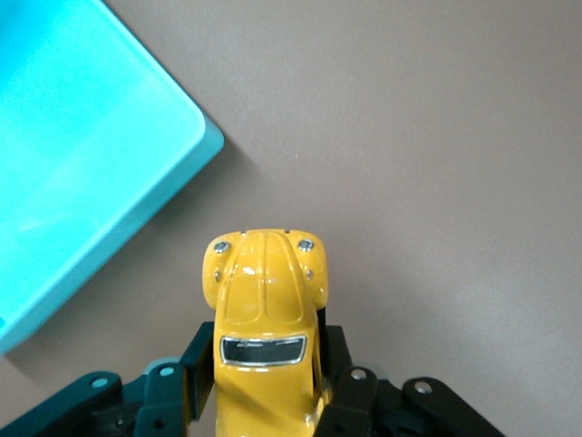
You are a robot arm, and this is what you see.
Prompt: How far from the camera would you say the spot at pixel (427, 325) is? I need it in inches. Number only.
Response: 13.6

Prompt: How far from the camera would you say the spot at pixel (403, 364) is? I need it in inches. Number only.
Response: 13.9

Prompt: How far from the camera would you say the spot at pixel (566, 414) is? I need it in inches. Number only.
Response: 13.9

